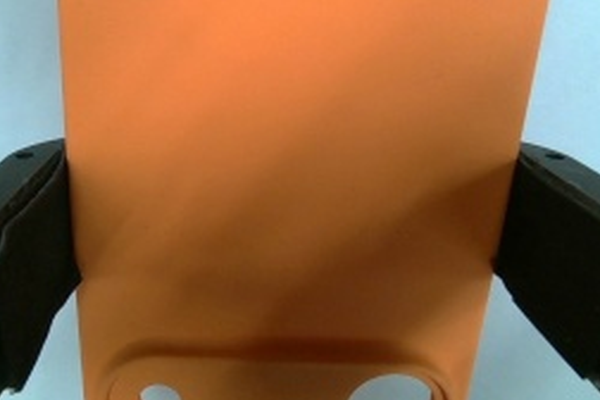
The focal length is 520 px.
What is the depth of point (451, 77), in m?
0.076
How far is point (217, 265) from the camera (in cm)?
8.5
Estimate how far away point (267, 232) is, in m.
0.083
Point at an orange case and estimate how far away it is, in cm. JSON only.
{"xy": [303, 20], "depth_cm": 7.3}
